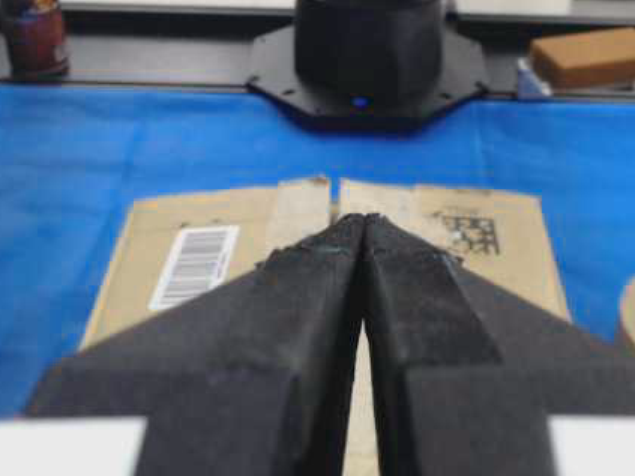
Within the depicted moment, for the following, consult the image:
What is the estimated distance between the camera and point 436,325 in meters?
0.09

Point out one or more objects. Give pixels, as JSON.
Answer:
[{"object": "brown block", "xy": [598, 56]}, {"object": "can", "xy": [30, 3]}]

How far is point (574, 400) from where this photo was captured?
0.229 feet

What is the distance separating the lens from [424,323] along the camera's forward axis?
89 mm

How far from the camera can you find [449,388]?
2.81 inches

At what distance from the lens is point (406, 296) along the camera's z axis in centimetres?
10.0

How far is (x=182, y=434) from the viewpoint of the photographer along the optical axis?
6.7 centimetres
